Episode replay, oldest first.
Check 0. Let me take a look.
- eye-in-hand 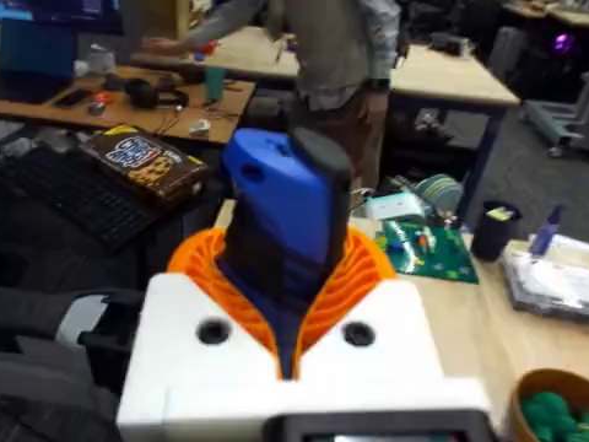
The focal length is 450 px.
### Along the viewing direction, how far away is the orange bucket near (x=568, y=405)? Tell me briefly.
Approximately 0.56 m.

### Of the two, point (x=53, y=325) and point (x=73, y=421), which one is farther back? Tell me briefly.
Point (x=73, y=421) sits farther back.

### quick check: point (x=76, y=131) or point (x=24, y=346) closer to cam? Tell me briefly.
Point (x=24, y=346) is closer.

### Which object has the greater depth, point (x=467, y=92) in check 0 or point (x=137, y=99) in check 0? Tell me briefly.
Point (x=467, y=92) in check 0, by depth.

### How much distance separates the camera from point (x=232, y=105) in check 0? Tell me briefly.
Maybe 1.67 m.

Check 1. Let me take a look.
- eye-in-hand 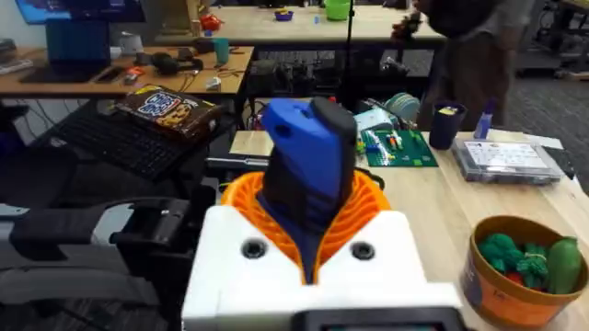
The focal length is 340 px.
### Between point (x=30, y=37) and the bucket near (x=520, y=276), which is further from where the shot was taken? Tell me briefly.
Probably point (x=30, y=37).

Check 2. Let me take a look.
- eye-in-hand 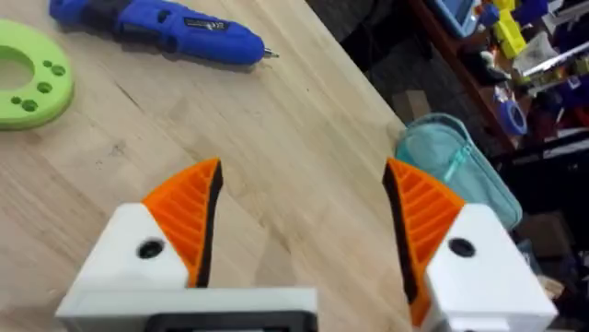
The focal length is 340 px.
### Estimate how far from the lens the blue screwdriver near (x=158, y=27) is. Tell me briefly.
0.20 m.

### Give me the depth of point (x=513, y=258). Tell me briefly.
Looks like 0.11 m.

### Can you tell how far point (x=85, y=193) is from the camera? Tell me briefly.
Close to 0.19 m.

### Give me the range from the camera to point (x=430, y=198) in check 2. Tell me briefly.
About 0.15 m.

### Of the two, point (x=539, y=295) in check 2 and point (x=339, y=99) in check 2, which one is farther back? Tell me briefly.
I think point (x=339, y=99) in check 2.

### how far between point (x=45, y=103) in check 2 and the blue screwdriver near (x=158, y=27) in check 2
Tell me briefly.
Looks like 0.08 m.

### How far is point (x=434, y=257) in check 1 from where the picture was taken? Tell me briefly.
It's 0.56 m away.

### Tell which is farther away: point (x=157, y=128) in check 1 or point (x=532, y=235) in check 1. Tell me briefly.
Point (x=157, y=128) in check 1, it's more distant.

